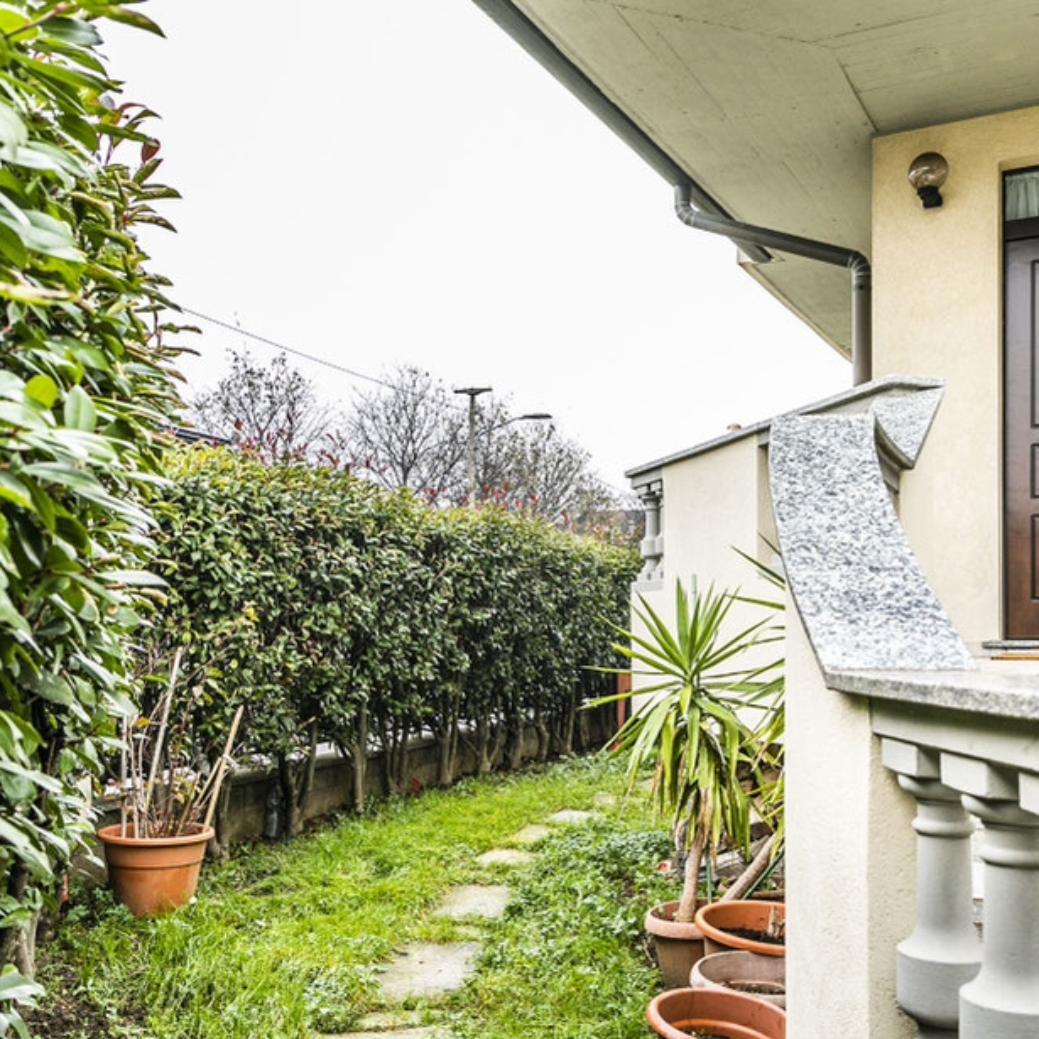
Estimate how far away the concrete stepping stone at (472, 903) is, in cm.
468.4
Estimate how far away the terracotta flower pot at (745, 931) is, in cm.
342.2
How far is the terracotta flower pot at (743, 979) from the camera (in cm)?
315.2
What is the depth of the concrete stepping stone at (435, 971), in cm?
382.6
